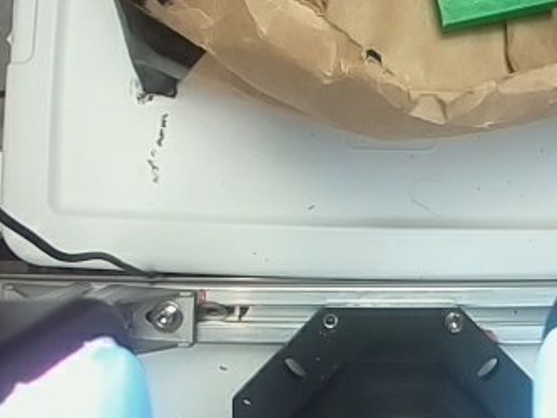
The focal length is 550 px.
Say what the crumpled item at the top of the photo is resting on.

A white plastic surface

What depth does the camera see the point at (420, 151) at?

It's about 0.276 metres away.

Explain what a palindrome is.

A palindrome is a word or phrase that reads the same forwards and backwards, such as "level".

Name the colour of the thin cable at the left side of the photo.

Black

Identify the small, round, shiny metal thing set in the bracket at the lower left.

A screw or bolt head

